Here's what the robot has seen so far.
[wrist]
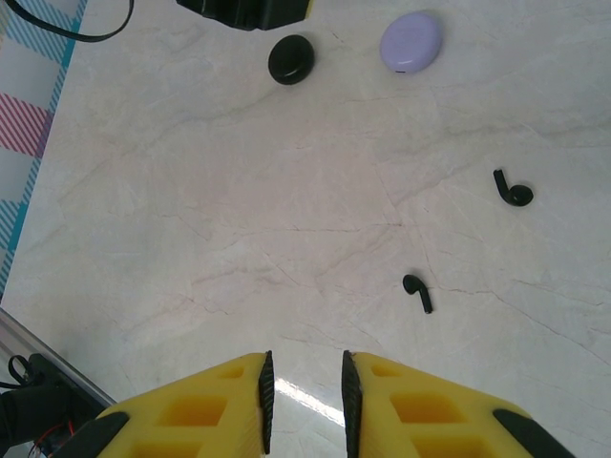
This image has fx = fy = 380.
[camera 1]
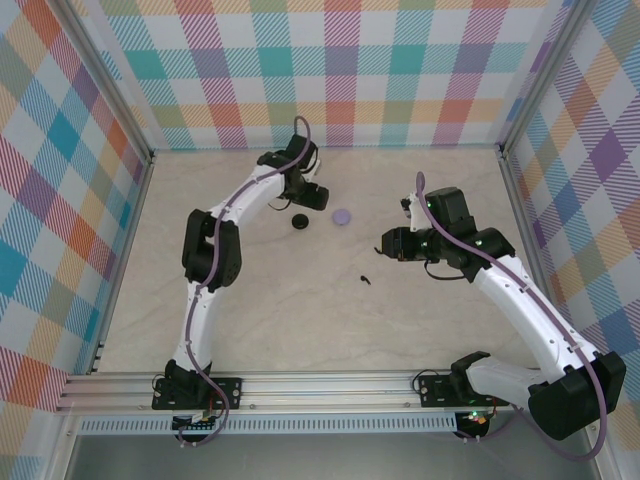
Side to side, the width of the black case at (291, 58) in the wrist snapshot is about 0.049 meters.
